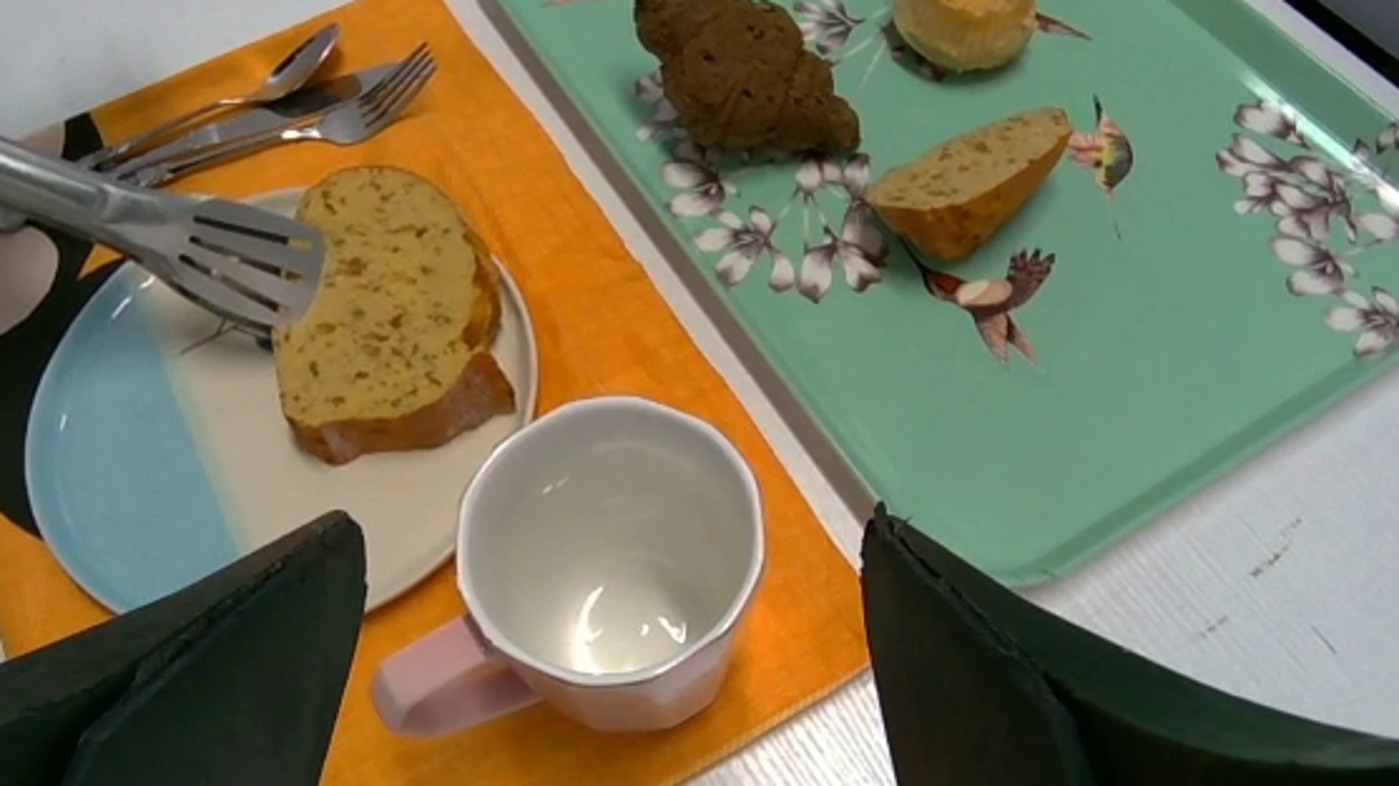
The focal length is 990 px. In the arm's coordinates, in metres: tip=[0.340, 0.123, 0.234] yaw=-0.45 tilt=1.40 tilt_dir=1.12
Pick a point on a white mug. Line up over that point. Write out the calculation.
White mug: at (611, 521)
Spot straight below the gripper: (649, 784)
Error right in the picture ≈ -0.012 m
Error up in the picture ≈ 0.075 m
Picture right, in the arm's axes = (cos(yaw), sin(yaw)) = (cos(-0.45), sin(-0.45)) = (0.900, -0.435)
Picture up, in the arm's axes = (-sin(yaw), cos(yaw)) = (0.435, 0.900)
Move = error right × picture right + error up × picture up = -0.012 × (0.900, -0.435) + 0.075 × (0.435, 0.900) = (0.022, 0.073) m
New position = tip + move = (0.340, 0.123) + (0.022, 0.073) = (0.362, 0.196) m
Length of the move = √(0.022² + 0.073²) = 0.076 m
Lined up before moving (within 0.02 m)? 0.076 ≥ 0.02, so no
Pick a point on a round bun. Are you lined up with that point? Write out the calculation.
Round bun: at (963, 1)
Spot straight below the gripper: (649, 784)
Error right in the picture ≈ 0.144 m
Error up in the picture ≈ 0.337 m
Picture right, in the arm's axes = (cos(yaw), sin(yaw)) = (cos(-0.45), sin(-0.45)) = (0.900, -0.435)
Picture up, in the arm's axes = (-sin(yaw), cos(yaw)) = (0.435, 0.900)
Move = error right × picture right + error up × picture up = 0.144 × (0.900, -0.435) + 0.337 × (0.435, 0.900) = (0.276, 0.241) m
New position = tip + move = (0.340, 0.123) + (0.276, 0.241) = (0.616, 0.364) m
Length of the move = √(0.276² + 0.241²) = 0.366 m
Lined up (within 0.02 m)? 0.366 ≥ 0.02, so no
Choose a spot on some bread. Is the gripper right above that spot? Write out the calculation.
Bread: at (388, 365)
Spot straight below the gripper: (649, 784)
Error right in the picture ≈ -0.103 m
Error up in the picture ≈ 0.152 m
Picture right, in the arm's axes = (cos(yaw), sin(yaw)) = (cos(-0.45), sin(-0.45)) = (0.900, -0.435)
Picture up, in the arm's axes = (-sin(yaw), cos(yaw)) = (0.435, 0.900)
Move = error right × picture right + error up × picture up = -0.103 × (0.900, -0.435) + 0.152 × (0.435, 0.900) = (-0.027, 0.182) m
New position = tip + move = (0.340, 0.123) + (-0.027, 0.182) = (0.313, 0.305) m
Length of the move = √((-0.027)² + 0.182²) = 0.184 m
Lined up (within 0.02 m)? 0.184 ≥ 0.02, so no
